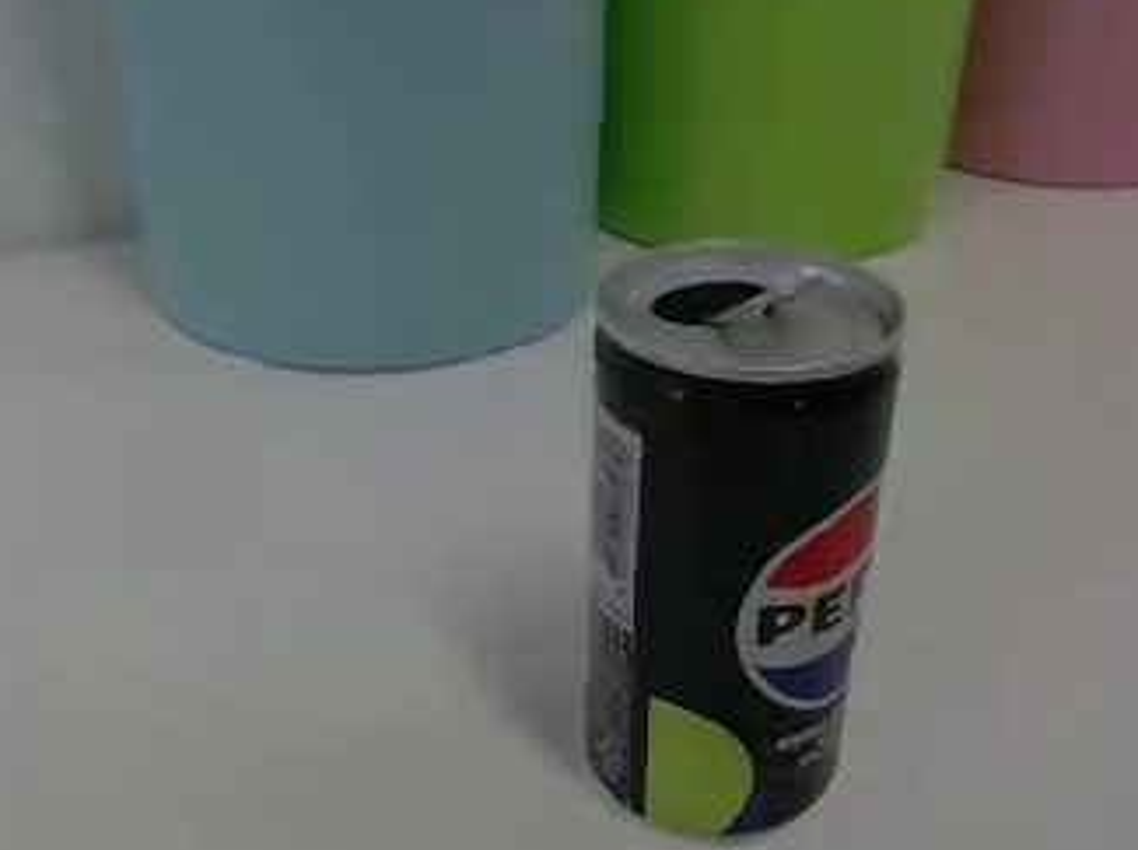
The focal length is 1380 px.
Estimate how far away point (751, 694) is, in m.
0.247
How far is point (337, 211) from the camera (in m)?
0.395
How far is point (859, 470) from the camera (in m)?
0.229
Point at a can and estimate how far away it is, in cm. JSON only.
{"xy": [740, 435], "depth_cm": 21.7}
